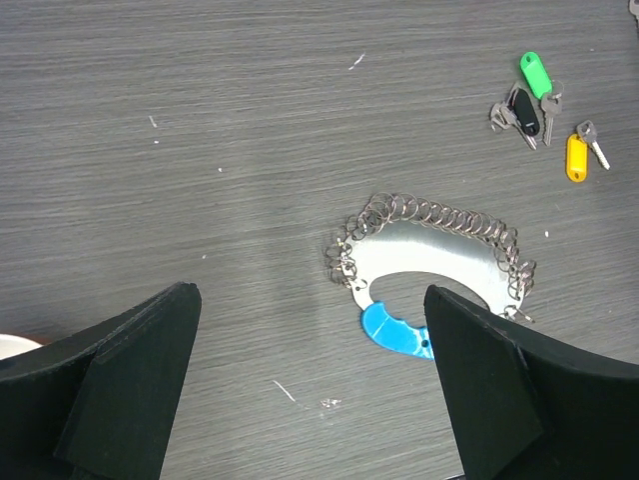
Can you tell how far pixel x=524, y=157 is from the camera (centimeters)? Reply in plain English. The image puts pixel x=524, y=157 at a depth of 37.2 centimetres.
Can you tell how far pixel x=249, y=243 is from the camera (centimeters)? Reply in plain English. The image puts pixel x=249, y=243 at a depth of 31.9 centimetres.
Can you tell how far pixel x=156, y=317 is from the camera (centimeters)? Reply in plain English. The image puts pixel x=156, y=317 at a depth of 10.8 centimetres.
